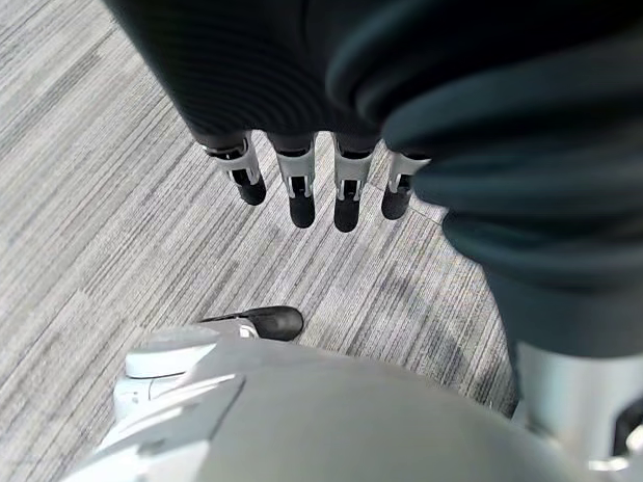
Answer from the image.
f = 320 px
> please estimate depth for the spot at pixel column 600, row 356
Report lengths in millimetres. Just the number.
90
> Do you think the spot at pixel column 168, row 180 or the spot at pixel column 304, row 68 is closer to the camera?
spot at pixel column 304, row 68
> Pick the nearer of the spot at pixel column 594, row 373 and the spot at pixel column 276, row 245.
spot at pixel column 594, row 373
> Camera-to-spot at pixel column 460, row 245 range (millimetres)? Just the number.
89
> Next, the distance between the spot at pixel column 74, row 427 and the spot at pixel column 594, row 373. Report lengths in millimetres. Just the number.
632
